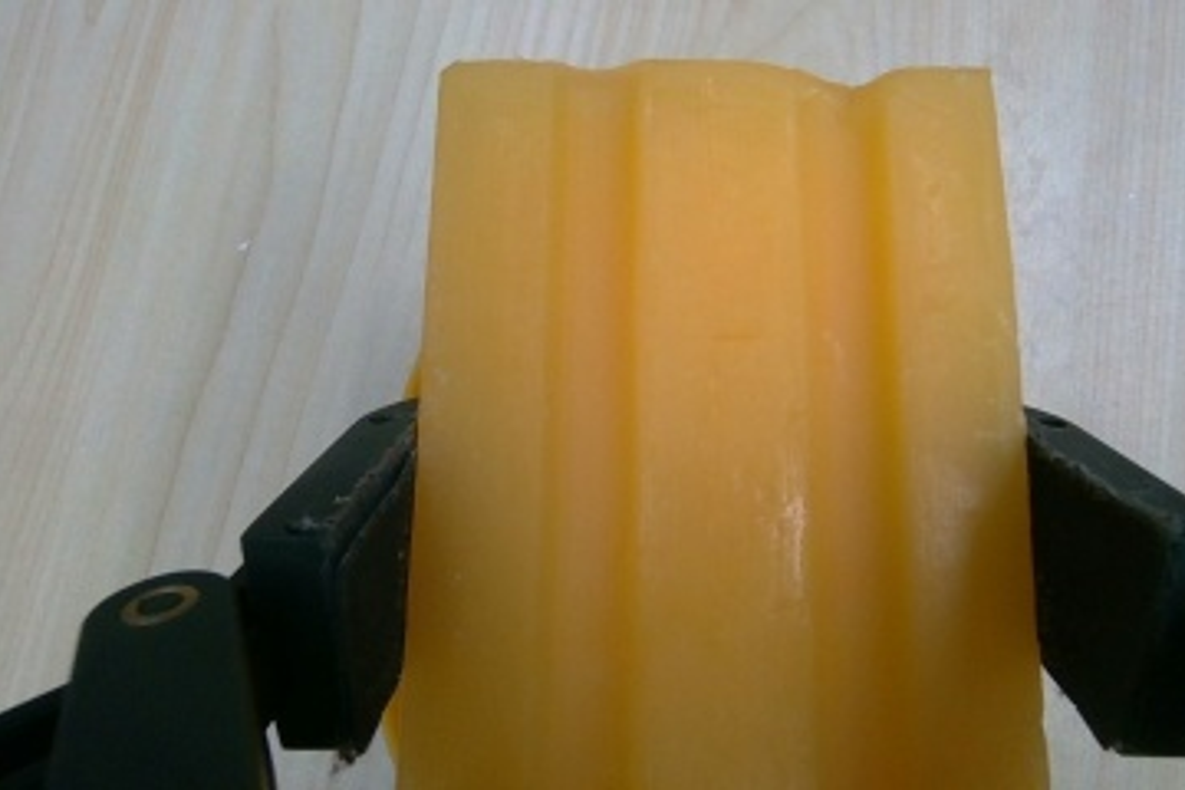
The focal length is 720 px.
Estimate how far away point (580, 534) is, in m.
0.075
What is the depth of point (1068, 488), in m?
0.076
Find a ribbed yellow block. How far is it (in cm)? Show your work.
Pixel: (719, 409)
Endpoints: (419, 424), (1022, 424)
Apparent span = 1022 - 419 = 603 px
True span ~ 6.6 cm
Distance from the camera = focal length * true span / apparent span = 720 * 6.6 / 603 = 7.9 cm
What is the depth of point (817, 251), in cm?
8.0
